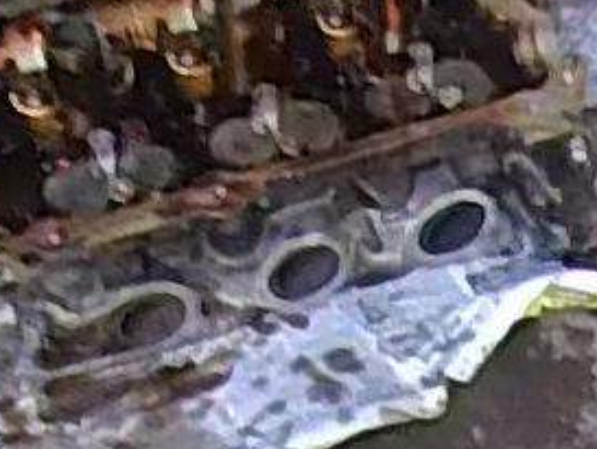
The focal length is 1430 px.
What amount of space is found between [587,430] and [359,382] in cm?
11.3

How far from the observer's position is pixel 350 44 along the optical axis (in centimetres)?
75.3

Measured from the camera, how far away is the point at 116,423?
0.698 m

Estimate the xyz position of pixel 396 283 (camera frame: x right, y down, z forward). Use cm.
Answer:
(5.2, 3.1, 75.8)

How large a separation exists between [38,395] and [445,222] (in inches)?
8.92

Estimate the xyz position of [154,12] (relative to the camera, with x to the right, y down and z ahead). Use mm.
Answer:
(-76, -112, 768)

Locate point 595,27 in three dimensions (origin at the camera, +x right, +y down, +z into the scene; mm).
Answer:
(168, -111, 808)

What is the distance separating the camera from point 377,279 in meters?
0.763

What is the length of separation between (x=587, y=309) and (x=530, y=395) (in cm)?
6.2

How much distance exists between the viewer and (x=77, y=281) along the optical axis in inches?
27.05

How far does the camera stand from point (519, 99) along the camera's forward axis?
0.685 meters

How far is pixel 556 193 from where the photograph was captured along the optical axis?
2.444 ft

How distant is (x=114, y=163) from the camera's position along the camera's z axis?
0.680 m

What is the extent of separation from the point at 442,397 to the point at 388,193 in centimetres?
10.6

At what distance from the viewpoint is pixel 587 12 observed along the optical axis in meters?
0.812

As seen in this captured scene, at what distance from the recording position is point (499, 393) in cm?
69.5

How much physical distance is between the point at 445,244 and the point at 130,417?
189 mm

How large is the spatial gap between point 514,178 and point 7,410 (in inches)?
11.18
